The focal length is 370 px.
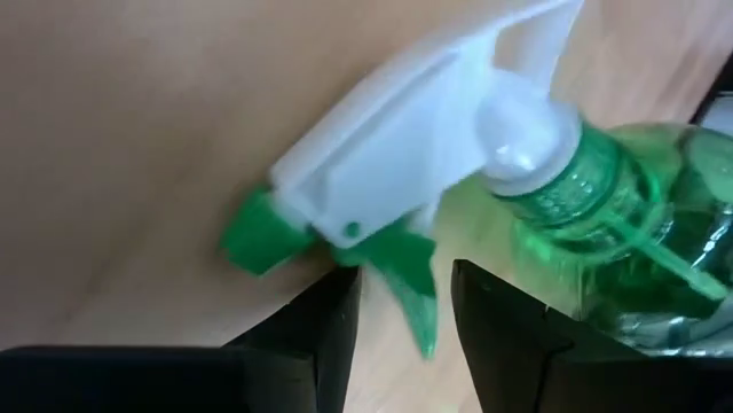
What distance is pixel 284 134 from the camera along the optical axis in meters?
0.085

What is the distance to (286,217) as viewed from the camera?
0.084 metres

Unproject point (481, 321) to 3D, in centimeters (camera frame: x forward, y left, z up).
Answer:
(8.3, -2.5, -2.5)

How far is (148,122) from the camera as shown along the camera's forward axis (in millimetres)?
67

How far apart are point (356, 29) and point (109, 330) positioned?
3.33 inches

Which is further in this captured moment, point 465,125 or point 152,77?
point 465,125

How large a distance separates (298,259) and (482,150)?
0.056m

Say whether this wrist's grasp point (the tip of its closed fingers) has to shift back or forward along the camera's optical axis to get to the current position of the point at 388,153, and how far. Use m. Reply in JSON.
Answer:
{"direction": "back", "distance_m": 0.024}

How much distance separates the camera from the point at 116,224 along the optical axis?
6.9cm

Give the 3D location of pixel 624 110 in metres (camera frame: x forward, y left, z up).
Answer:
(0.224, -0.156, 0.061)

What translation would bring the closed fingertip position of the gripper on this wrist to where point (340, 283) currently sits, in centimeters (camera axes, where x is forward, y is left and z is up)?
(-2.4, 1.7, 0.2)

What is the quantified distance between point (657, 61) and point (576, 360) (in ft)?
0.865

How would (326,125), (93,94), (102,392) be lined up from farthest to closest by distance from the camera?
(326,125) > (93,94) > (102,392)

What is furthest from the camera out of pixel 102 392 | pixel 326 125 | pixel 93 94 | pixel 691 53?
pixel 691 53

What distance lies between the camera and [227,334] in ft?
0.304

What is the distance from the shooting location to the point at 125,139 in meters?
0.065

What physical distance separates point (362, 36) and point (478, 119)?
3.5cm

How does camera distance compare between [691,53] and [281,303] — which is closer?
[281,303]

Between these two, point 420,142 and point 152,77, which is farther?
point 420,142

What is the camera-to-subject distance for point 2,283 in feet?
0.200

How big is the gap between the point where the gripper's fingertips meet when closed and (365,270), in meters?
0.015

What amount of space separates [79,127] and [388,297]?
10.0 centimetres

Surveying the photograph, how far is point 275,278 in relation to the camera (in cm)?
9.7

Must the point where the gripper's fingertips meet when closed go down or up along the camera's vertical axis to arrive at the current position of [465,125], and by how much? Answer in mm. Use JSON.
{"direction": "up", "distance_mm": 39}

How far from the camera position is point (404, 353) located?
0.499 feet

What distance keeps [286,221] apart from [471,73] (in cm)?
5.4

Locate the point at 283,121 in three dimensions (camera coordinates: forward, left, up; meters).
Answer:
(0.084, 0.019, 0.020)
